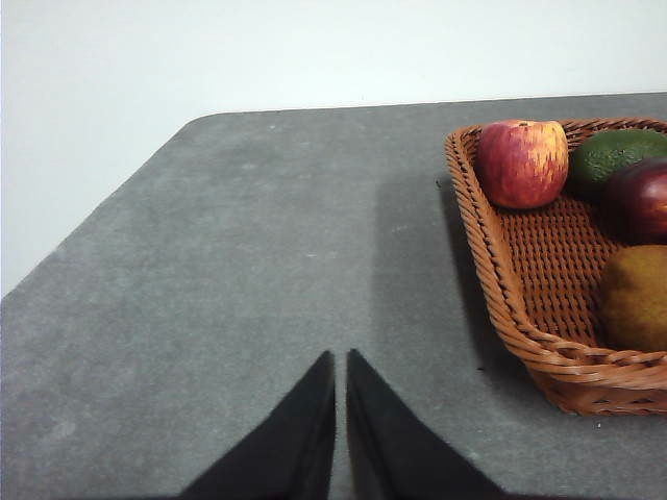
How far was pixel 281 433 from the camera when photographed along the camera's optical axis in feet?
0.272

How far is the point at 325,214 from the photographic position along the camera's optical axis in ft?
1.428

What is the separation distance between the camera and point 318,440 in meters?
0.091

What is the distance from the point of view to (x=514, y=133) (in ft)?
1.178

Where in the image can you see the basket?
(521,301)

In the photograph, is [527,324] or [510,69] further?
[510,69]

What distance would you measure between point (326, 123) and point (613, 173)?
1.319 ft

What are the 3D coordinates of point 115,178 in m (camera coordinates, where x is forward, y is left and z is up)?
(0.791, 0.376, 0.120)

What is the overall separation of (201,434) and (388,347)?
4.53 inches

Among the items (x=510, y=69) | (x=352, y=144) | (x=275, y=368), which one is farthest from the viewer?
(x=510, y=69)

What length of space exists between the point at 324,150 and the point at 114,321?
332 mm

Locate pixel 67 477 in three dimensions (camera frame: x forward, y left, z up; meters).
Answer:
(0.229, 0.133, -0.110)

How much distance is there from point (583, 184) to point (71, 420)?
1.281 ft

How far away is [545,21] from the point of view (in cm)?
63.0

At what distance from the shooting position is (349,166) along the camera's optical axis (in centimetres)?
52.5

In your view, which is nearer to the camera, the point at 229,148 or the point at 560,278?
the point at 560,278

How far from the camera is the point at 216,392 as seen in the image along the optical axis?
0.880 ft

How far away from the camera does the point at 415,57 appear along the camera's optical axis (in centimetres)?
66.4
